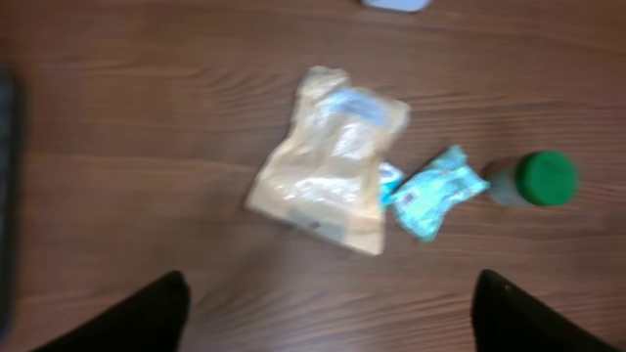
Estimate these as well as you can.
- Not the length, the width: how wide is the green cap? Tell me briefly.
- Probably around 2.9 inches.
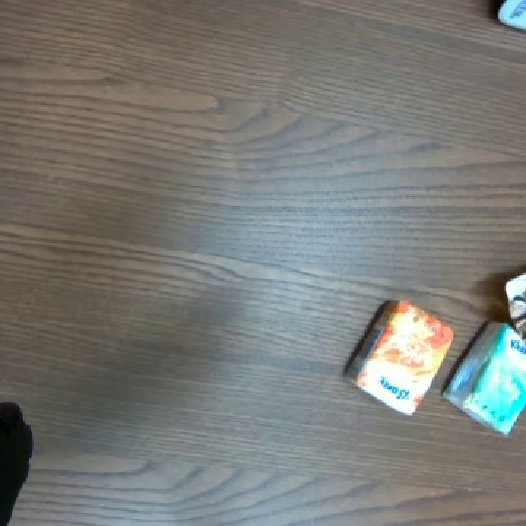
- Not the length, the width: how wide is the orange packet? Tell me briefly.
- Probably around 2.3 inches.
